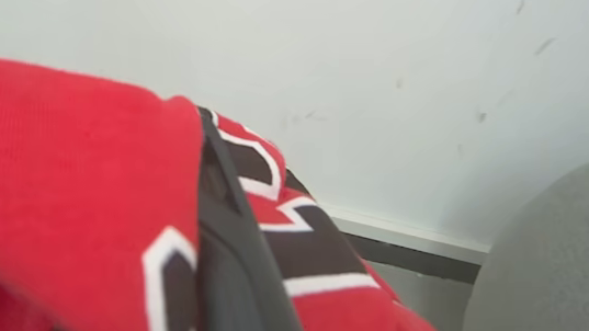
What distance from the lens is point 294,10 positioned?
23.33 inches

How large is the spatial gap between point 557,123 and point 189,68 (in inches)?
16.58

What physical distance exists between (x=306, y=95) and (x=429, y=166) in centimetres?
17.0

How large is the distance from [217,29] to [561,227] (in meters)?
0.399

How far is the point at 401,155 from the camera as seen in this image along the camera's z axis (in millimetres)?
680

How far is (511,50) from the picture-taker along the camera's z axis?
581 millimetres

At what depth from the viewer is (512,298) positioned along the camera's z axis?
0.499 metres

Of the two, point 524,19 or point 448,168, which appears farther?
point 448,168

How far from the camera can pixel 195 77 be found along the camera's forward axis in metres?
0.667

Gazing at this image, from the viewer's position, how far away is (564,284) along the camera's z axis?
0.433 metres

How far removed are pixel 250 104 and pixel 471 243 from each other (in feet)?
1.099

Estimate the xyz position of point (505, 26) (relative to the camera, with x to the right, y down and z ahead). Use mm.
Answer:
(210, -141, 567)

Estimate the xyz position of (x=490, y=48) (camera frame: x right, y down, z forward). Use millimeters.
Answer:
(201, -122, 583)

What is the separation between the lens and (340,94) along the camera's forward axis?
0.646m

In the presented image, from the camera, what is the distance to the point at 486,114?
62.8 cm

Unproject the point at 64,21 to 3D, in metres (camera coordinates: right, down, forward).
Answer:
(-0.302, -0.190, 0.652)

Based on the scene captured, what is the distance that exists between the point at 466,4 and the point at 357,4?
108 millimetres

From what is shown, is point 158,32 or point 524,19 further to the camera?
point 158,32

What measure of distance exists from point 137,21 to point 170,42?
0.161ft

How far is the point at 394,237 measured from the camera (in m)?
0.743
